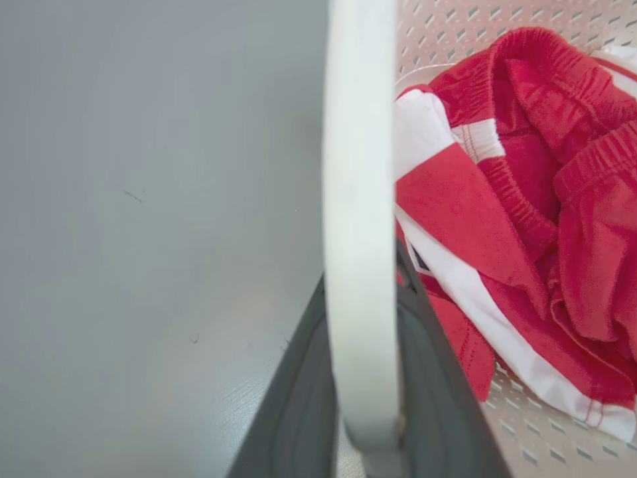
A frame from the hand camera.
The spot at pixel column 27, row 418 is how far from the spot at pixel column 217, row 275, in cm? Roughly is fine.

21

Is the spot at pixel column 494, row 301 at a shallower depth than the spot at pixel column 139, row 127? Write 1 for yes and 0 for no.

1

Is the spot at pixel column 570, row 313 in front of the spot at pixel column 27, row 418, as seen from the camera? Write 1 for yes and 0 for no.

1

what is distance between the spot at pixel column 91, row 147 and the spot at pixel column 24, row 319
Report lengths in cm. Roughly is fine.

16

